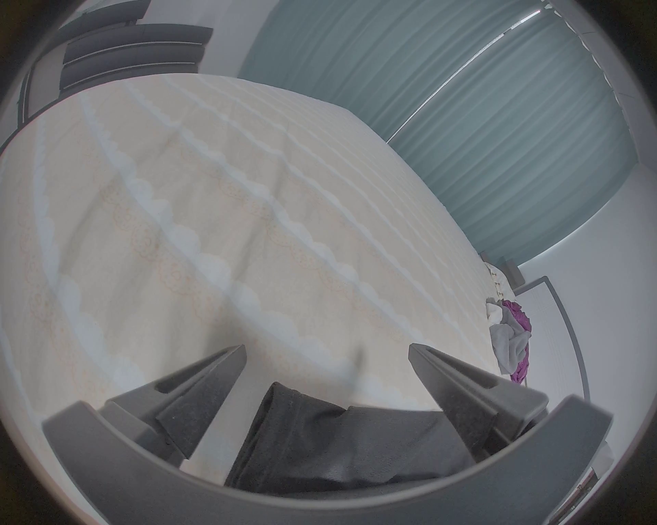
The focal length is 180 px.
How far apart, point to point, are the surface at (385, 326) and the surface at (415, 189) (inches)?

Around 25.3 inches.

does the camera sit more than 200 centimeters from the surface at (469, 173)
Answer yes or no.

no

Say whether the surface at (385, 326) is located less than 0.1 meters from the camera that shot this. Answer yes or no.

no

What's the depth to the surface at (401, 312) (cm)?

18.7 centimeters or so.

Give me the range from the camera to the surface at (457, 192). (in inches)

Around 46.1 inches.

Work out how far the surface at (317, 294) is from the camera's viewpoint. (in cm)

Estimated at 13.6 centimeters.

